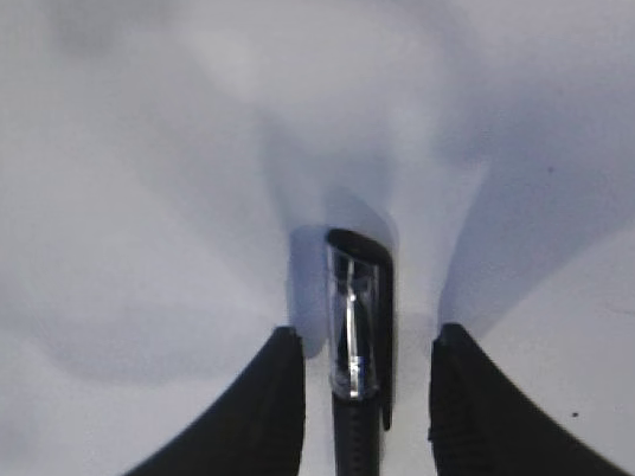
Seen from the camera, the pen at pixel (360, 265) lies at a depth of 11.0 cm.
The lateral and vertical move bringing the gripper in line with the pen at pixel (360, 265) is 0.1 cm to the left and 2.0 cm up.
